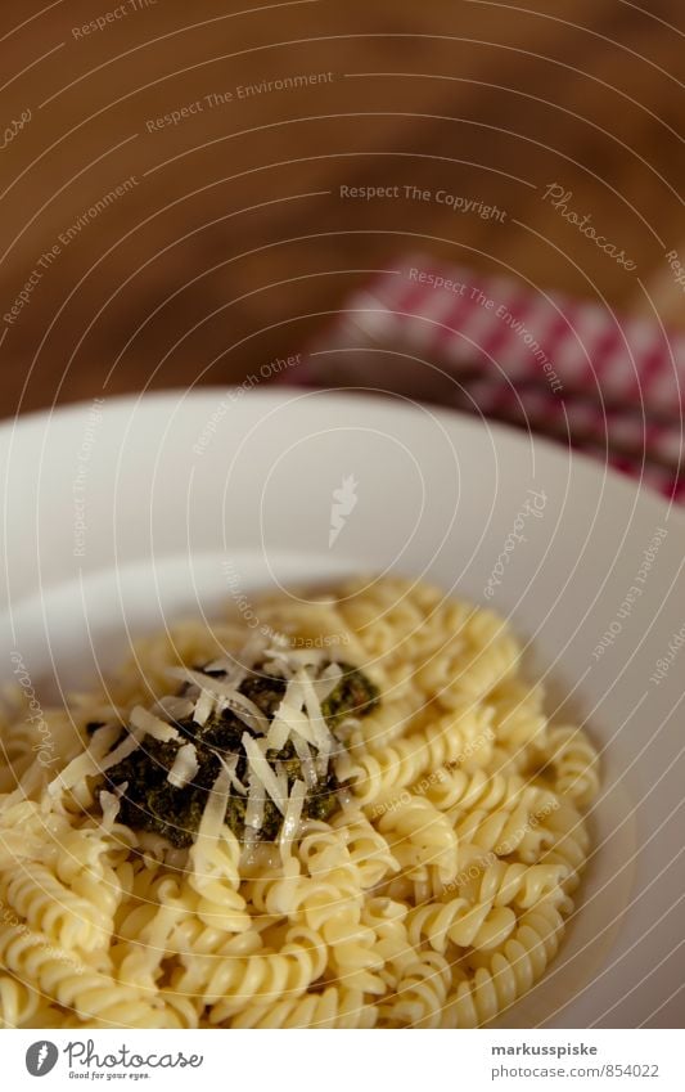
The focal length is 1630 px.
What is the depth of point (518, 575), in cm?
41.4
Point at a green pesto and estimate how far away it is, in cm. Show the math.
Position in the image: (222, 744)
Opposite edges: (120, 810), (377, 702)
Size in pixels = √((377 - 120)² + (810 - 702)²) = 279 px
Physical size ≈ 6.0 cm
Depth = focal length × physical size / size in pixels = 1630 × 6.0 / 279 = 35.1 cm
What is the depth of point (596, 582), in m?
0.40
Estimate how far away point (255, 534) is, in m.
0.42
